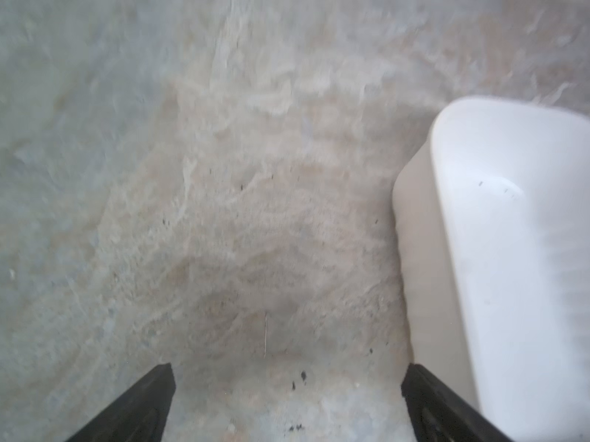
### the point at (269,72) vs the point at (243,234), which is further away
The more distant is the point at (269,72).

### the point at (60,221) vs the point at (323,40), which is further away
The more distant is the point at (323,40).

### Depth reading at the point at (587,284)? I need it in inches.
The point at (587,284) sits about 7.6 inches away.

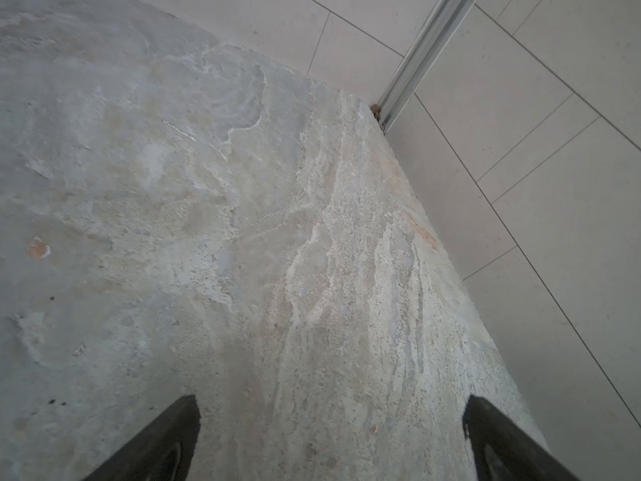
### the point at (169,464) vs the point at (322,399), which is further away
The more distant is the point at (322,399).

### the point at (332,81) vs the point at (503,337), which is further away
The more distant is the point at (332,81).

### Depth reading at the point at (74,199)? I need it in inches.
The point at (74,199) sits about 6.4 inches away.

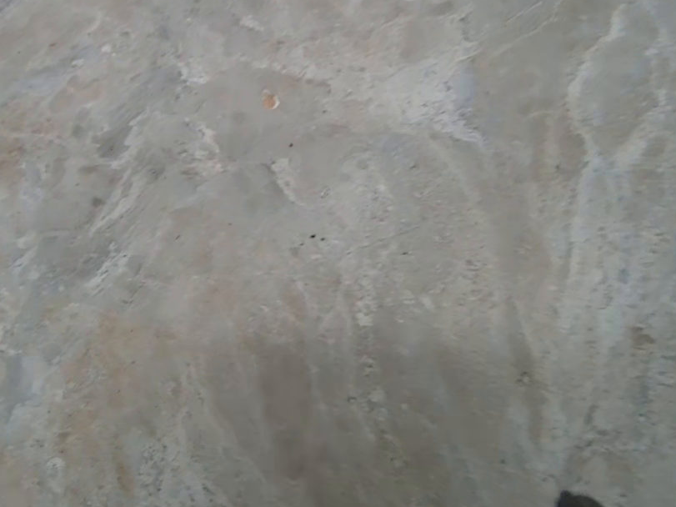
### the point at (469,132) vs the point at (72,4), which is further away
The more distant is the point at (72,4).

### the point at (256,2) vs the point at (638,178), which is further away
The more distant is the point at (256,2).

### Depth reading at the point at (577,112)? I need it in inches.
The point at (577,112) sits about 9.4 inches away.

